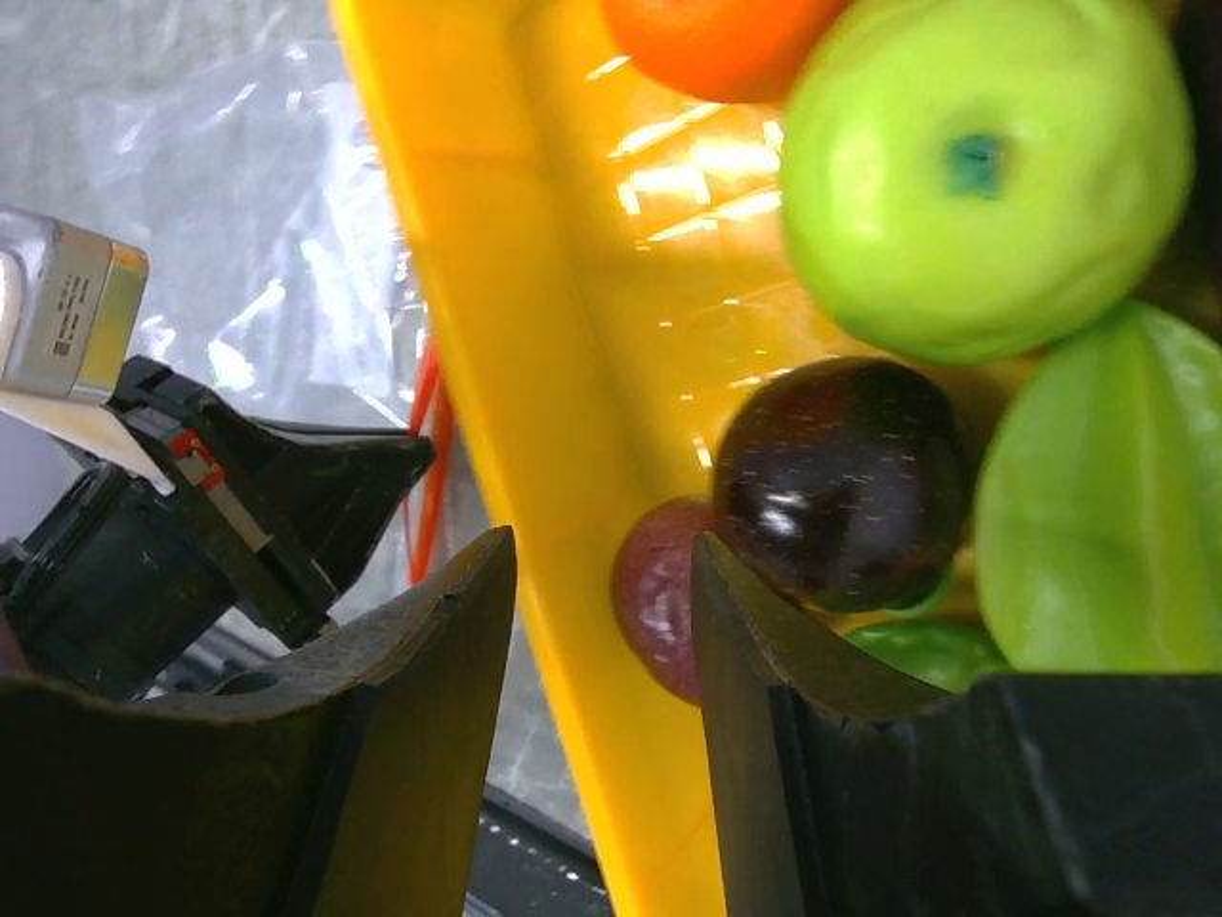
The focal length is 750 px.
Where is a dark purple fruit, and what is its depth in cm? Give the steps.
Pixel: (842, 476)
Endpoints: (715, 484), (972, 484)
Span in the image = 972 - 715 = 257 px
Actual span ≈ 6.2 cm
Distance = focal length * actual span / span in the image = 750 * 6.2 / 257 = 18.1 cm
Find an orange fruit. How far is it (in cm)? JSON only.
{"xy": [711, 48], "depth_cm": 17.1}
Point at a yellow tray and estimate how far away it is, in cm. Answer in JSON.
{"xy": [587, 211], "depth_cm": 25.7}
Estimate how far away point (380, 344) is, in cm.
34.7
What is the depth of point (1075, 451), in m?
0.153
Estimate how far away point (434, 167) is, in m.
0.228
